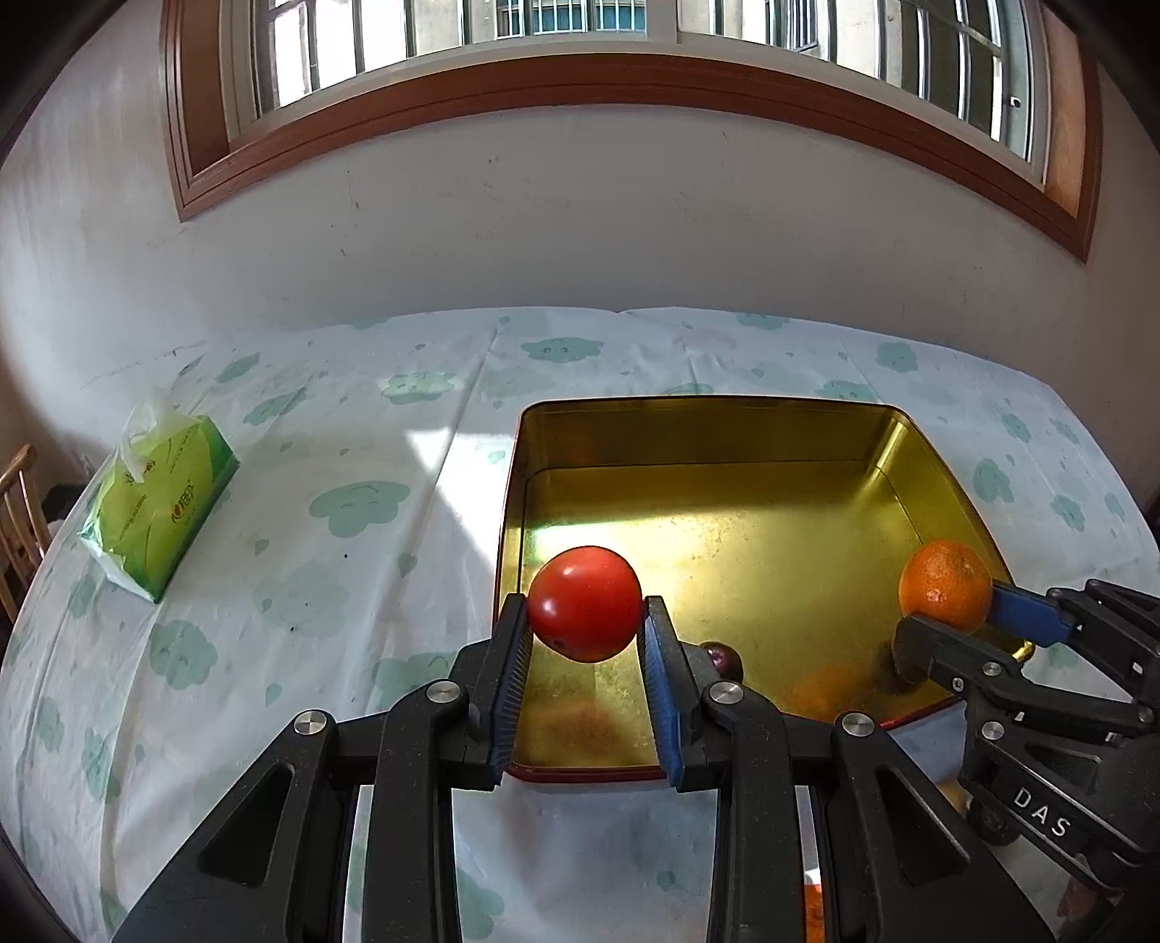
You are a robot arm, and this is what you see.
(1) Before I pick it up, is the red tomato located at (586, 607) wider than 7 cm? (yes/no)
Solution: No.
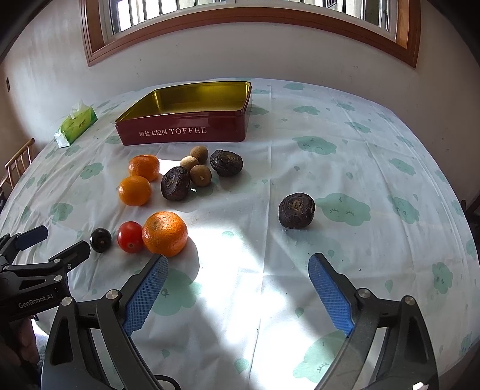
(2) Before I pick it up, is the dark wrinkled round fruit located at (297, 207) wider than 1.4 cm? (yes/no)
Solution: Yes.
